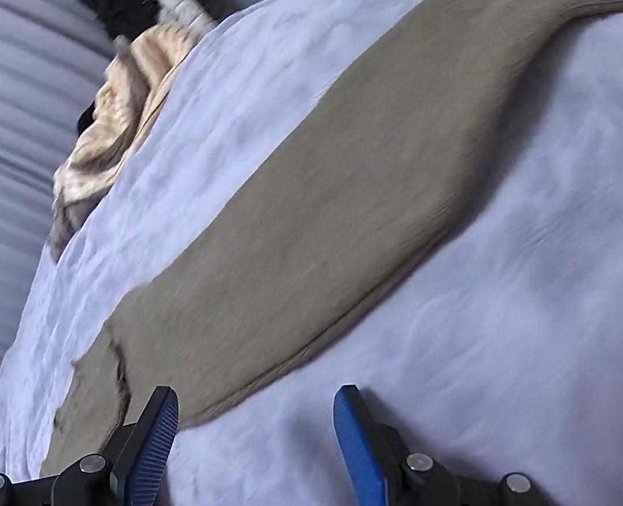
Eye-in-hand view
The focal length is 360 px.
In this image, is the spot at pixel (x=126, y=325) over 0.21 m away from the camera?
Yes
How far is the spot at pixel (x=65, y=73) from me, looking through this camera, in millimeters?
About 1297 mm
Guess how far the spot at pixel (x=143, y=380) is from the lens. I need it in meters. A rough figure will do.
About 0.25 m
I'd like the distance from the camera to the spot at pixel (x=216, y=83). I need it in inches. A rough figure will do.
About 13 in
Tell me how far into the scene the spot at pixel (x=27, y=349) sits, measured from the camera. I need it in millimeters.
About 855 mm
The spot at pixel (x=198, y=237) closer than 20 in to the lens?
Yes
